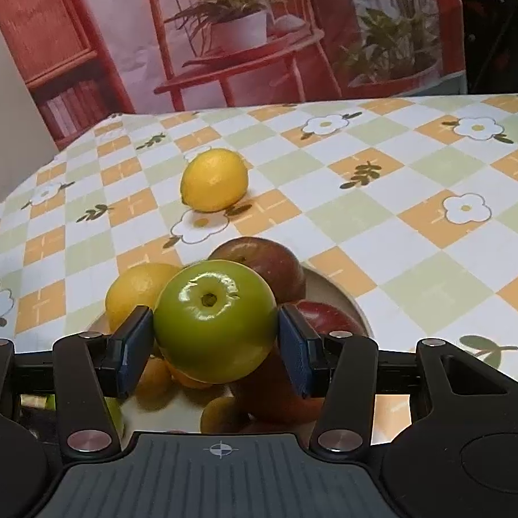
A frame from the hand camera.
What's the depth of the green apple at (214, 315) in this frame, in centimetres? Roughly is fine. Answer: That's 13 cm.
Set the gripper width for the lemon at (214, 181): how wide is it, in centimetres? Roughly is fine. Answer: Around 6 cm, I'd say.
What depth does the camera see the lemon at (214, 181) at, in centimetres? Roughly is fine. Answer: Close to 37 cm.
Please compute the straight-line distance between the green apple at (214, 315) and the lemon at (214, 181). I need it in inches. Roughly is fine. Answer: That's roughly 10 in.
